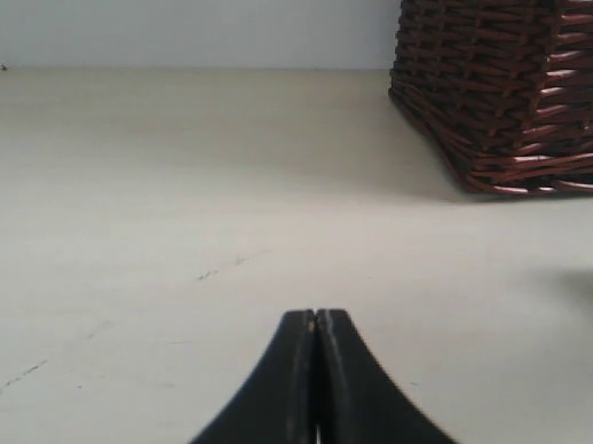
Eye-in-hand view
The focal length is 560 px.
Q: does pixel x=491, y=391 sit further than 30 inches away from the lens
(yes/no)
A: no
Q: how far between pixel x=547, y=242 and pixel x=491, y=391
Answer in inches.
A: 6.0
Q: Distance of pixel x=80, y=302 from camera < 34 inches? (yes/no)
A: yes
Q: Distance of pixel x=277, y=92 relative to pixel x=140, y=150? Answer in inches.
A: 6.9
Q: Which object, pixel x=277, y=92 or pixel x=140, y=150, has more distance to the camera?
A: pixel x=277, y=92
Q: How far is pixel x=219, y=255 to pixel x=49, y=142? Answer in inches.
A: 8.5
